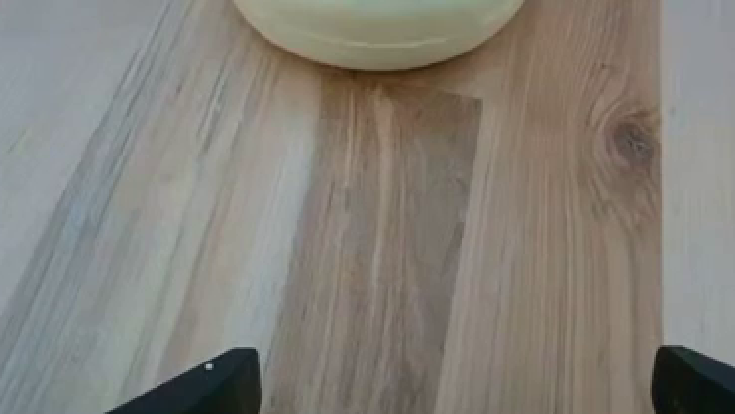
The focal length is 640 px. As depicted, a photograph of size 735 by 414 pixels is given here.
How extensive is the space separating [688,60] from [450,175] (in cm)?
7.3

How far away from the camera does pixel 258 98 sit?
155mm

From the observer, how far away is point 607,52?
0.164 meters

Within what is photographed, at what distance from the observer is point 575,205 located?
140 mm

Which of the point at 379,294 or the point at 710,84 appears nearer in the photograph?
the point at 379,294

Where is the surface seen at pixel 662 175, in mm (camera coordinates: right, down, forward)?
(67, -7, 144)

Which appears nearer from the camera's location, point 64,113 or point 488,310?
point 488,310

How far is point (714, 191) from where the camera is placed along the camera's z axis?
0.464 feet

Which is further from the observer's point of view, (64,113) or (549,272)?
(64,113)

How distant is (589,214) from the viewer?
0.138 metres

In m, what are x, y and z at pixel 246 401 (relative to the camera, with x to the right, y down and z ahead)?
(-0.018, 0.030, 0.097)

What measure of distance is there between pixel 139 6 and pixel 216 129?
4.5cm

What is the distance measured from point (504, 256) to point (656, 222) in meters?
0.036

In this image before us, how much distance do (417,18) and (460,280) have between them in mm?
57

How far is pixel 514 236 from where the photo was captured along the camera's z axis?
136mm

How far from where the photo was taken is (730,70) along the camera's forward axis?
161 millimetres

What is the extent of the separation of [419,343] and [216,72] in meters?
0.083

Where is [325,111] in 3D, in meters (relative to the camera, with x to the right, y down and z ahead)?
(-0.009, -0.022, 0.153)

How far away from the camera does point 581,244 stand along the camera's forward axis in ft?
0.441

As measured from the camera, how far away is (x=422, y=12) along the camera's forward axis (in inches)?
5.55

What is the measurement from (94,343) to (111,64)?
0.233 ft
